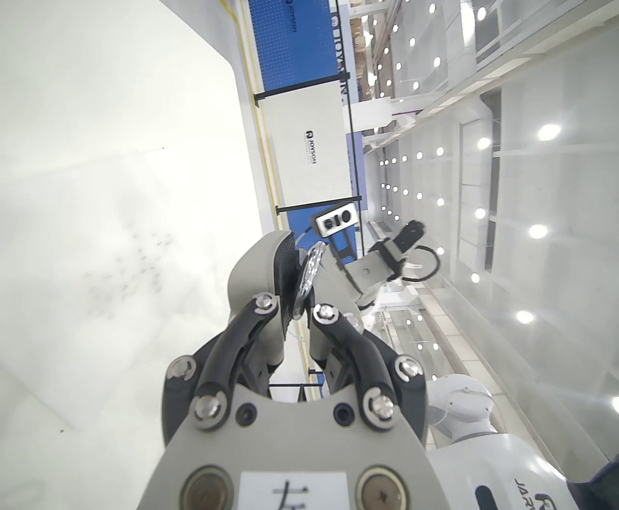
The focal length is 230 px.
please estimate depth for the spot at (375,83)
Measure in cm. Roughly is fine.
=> approximately 722 centimeters
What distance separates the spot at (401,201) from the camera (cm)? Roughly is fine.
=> approximately 788 centimeters
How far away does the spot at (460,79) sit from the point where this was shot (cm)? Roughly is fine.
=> approximately 452 centimeters
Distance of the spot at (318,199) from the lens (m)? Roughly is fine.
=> approximately 3.03 meters
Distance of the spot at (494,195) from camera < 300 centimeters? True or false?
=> false
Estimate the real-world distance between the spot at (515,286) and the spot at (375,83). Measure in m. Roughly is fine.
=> approximately 7.02 meters
